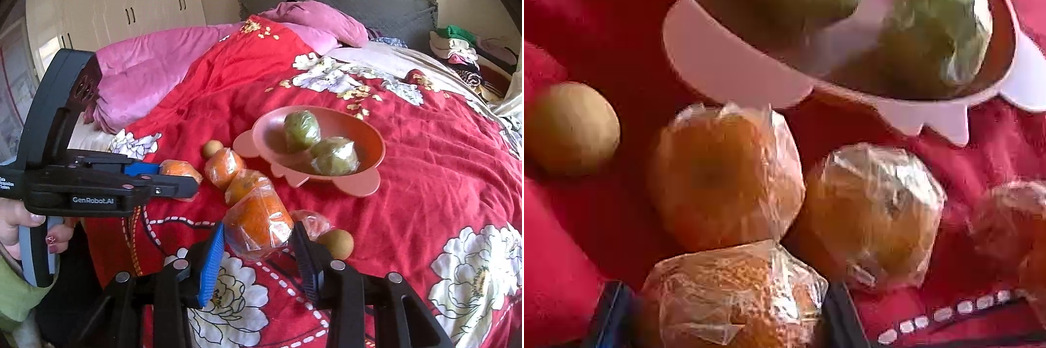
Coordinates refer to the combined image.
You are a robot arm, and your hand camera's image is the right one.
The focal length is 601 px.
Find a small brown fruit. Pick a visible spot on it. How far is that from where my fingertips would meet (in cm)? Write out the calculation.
Where the fingertips would meet: at (719, 313), depth ≈ 13.1 cm
Small brown fruit: at (568, 129), depth ≈ 15.3 cm
Ahead = object depth − fingertip depth = 15.3 − 13.1 = 2.2 cm
Right of the fingertips ≈ -4.0 cm
Down from the fingertips ≈ -4.2 cm
Total distance = √(ahead² + right² + down²) = √(2.2² + (-4.0)² + (-4.2)²) = 6.2 cm
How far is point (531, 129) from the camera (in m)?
0.15
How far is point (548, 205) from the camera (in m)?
0.15
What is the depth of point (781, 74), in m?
0.17
